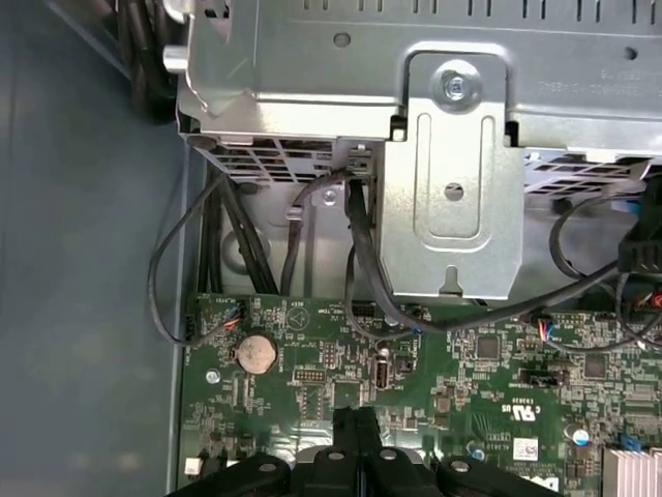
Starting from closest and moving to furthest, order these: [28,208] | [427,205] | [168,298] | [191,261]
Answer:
[28,208]
[427,205]
[168,298]
[191,261]

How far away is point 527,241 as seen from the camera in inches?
9.20

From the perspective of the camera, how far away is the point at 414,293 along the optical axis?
5.47 inches

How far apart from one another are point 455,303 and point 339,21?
152 millimetres

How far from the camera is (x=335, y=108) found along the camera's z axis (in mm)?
143

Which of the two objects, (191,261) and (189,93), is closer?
(189,93)

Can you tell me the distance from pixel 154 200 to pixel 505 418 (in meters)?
0.208

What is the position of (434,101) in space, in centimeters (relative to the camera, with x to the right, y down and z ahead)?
(3.6, -5.2, 14.0)

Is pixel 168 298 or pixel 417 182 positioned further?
pixel 168 298

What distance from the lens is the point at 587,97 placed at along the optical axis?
140 millimetres

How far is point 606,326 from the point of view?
0.218 metres

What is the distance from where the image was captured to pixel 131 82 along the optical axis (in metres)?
0.147

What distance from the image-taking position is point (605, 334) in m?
0.218

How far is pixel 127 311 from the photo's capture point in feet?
0.541

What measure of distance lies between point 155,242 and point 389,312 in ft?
0.360

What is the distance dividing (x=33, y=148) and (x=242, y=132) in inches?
2.42

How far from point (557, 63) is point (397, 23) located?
57mm

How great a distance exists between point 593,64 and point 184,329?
211 millimetres

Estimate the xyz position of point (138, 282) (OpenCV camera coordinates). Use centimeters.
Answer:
(-8.1, 1.2, 17.3)

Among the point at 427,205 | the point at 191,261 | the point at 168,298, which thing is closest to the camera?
the point at 427,205

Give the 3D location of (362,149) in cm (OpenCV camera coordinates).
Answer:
(1.3, -3.8, 15.3)

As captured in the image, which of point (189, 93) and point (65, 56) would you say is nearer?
point (65, 56)

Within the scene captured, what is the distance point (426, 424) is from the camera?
217 millimetres
